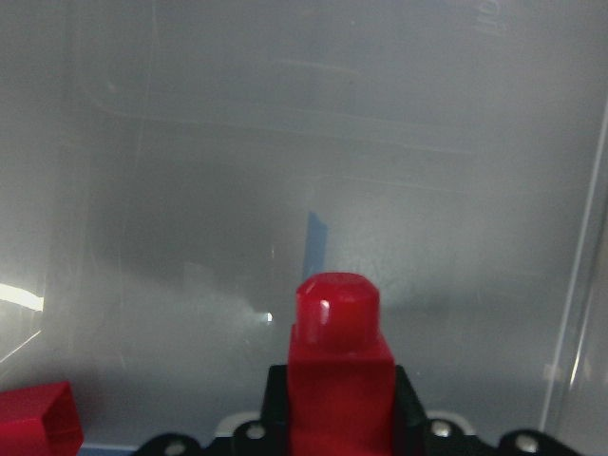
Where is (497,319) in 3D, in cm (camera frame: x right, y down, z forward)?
(10.1, 4.9, 23.4)

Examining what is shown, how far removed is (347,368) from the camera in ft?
0.423

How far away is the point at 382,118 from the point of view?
212 mm

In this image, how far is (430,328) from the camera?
0.229 metres

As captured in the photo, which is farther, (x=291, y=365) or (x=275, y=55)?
(x=275, y=55)

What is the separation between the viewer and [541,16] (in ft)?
0.712

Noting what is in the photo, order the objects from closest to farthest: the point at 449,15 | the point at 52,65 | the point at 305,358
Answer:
1. the point at 305,358
2. the point at 52,65
3. the point at 449,15

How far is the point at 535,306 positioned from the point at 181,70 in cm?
21.5

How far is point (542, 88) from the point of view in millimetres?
222

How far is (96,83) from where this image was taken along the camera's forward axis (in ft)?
0.631

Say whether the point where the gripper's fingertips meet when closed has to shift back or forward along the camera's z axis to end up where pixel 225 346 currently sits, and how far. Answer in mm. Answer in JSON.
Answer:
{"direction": "forward", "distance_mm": 54}

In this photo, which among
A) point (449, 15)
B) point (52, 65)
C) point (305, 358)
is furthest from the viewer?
point (449, 15)

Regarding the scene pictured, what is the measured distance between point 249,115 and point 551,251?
172 millimetres

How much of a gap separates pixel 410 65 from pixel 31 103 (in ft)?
0.565

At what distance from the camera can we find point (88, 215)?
199mm

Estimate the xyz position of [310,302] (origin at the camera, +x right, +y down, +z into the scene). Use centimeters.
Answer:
(0.1, 2.3, 13.5)

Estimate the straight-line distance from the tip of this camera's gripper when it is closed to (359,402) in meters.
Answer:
0.033

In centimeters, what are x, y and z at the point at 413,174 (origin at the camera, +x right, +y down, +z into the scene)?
(5.2, -2.6, 21.8)

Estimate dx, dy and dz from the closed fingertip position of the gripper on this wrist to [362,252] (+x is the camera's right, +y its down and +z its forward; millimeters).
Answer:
(15, -46, 58)

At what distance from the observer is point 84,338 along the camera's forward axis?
0.204 m

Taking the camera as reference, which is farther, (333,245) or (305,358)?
(333,245)

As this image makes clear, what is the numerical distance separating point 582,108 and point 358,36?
0.123 metres

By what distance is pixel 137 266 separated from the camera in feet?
0.670

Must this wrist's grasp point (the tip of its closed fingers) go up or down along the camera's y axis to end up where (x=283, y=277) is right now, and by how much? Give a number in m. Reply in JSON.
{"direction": "up", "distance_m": 0.034}

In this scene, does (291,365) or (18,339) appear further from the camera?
(18,339)

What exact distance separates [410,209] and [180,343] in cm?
13.1

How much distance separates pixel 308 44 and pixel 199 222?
0.097 meters
